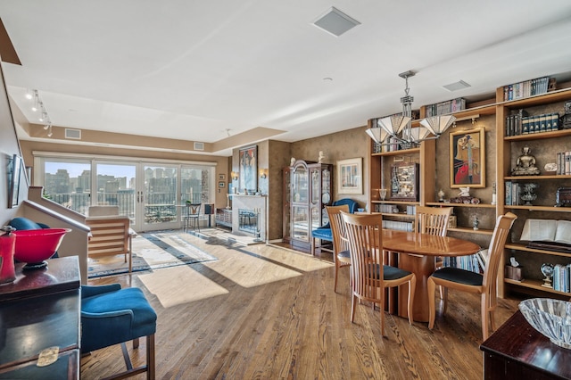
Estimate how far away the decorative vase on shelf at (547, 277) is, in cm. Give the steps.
Edges: (547, 263), (545, 287)
Real size ≈ 28.0 cm
Apparent size = √((547 − 545)² + (287 − 263)²) = 24 px
Focal length ≈ 280 px
Depth = focal length × real size ÷ apparent size = 280 × 28.0 ÷ 24 = 326.7 cm
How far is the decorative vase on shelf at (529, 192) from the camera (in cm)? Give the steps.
Edges: (528, 182), (528, 205)
Real size ≈ 28.3 cm
Apparent size = 205 − 182 = 23 px
Depth = focal length × real size ÷ apparent size = 280 × 28.3 ÷ 23 = 344.5 cm
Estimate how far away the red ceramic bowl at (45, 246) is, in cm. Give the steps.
Edges: (14, 234), (70, 231)
Real size ≈ 30.5 cm
Apparent size = √((70 − 14)² + (234 − 231)²) = 56 px
Depth = focal length × real size ÷ apparent size = 280 × 30.5 ÷ 56 = 152.5 cm
